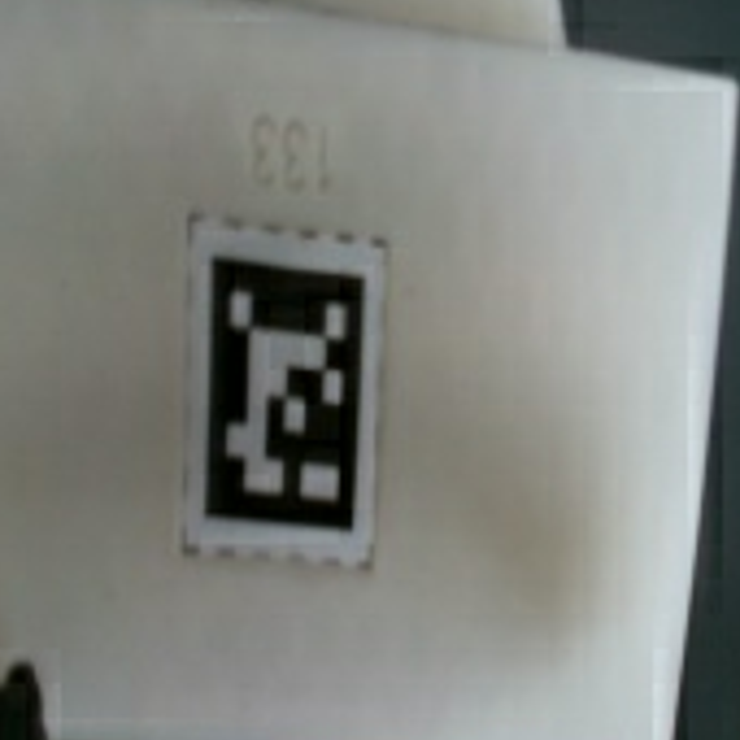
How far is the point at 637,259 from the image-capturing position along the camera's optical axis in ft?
0.32

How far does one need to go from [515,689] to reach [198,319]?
0.06 meters

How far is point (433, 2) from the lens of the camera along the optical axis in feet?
0.39

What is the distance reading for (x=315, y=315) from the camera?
0.295 ft

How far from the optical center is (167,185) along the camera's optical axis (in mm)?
85

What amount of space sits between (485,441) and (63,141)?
59 mm

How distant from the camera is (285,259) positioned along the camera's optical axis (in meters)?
0.09

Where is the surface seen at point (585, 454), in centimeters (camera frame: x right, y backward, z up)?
(3.1, -9.9, -0.7)

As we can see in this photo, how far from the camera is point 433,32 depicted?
0.290 feet

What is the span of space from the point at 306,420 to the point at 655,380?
5.0 centimetres

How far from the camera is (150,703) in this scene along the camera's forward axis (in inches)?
3.65

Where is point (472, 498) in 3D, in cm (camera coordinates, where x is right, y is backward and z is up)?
(1.4, -9.7, -1.0)

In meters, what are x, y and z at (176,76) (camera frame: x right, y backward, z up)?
(-0.024, -0.084, 0.020)

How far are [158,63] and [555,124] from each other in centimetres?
5.1

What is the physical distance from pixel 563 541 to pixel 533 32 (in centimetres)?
5.3

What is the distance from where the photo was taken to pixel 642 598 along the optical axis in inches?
4.08

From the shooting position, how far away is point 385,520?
0.313 feet

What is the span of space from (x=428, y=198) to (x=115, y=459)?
45 mm
